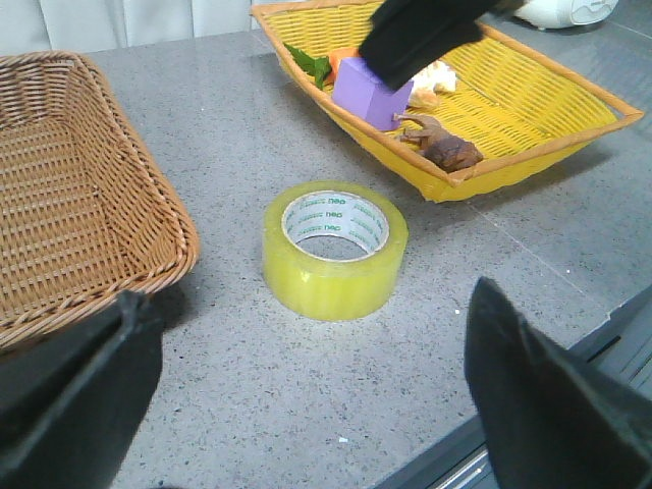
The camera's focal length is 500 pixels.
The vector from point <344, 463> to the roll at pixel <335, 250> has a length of 7.0 inches.
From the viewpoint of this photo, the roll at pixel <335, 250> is 16.8 inches away.
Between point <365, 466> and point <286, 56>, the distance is 16.3 inches.
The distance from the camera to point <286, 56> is 21.4 inches.
